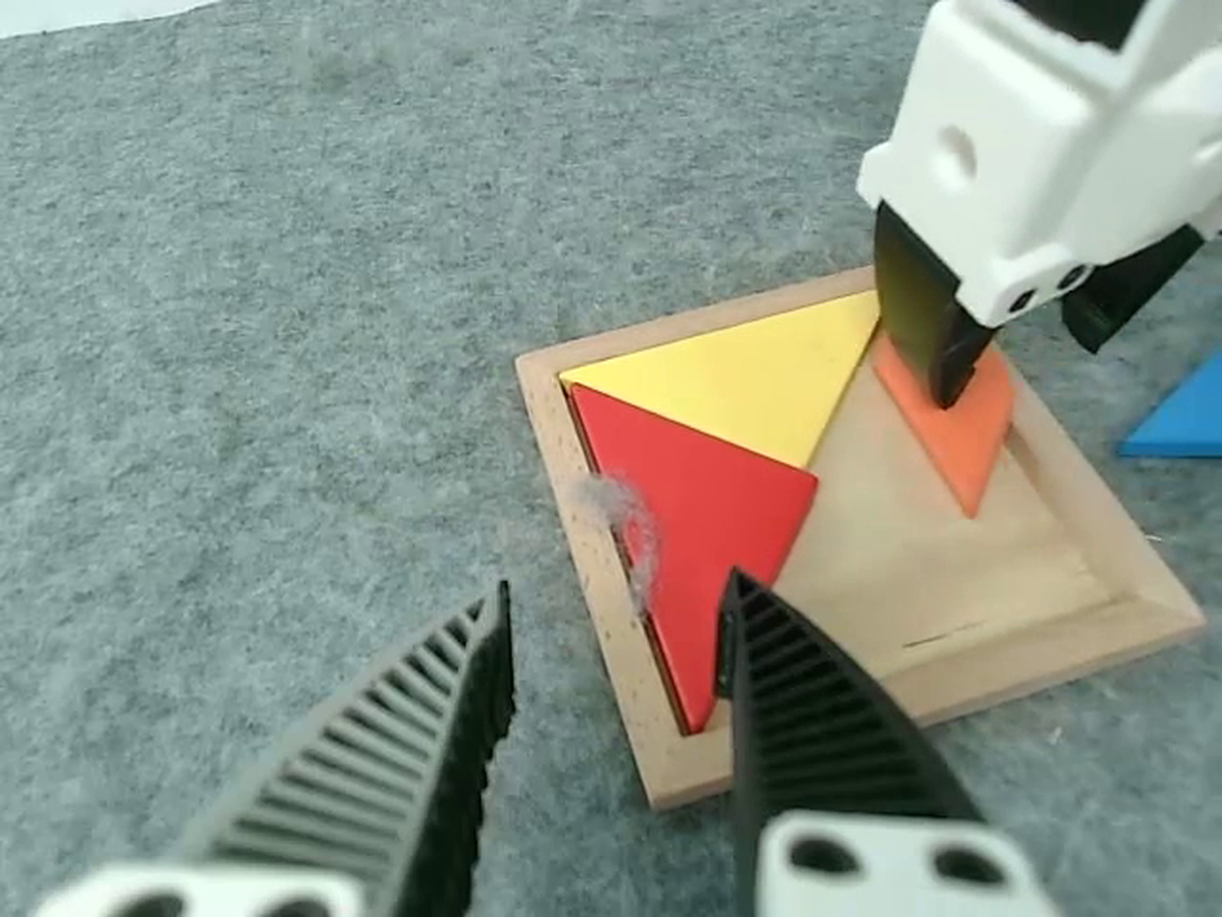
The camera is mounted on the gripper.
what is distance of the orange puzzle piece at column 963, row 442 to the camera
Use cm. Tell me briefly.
Maybe 20.8 cm.
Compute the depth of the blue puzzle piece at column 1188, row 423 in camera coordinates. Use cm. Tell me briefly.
Depth: 20.7 cm.
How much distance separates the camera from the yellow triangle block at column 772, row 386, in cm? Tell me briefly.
The camera is 22.2 cm from the yellow triangle block at column 772, row 386.
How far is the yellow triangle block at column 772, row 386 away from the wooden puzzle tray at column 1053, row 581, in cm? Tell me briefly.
I get 7.9 cm.
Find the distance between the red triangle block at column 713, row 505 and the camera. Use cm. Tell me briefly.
Maybe 20.3 cm.
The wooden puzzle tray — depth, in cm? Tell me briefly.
I'd estimate 19.3 cm.
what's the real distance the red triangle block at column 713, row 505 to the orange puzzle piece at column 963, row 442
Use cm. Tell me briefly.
Around 6.3 cm.
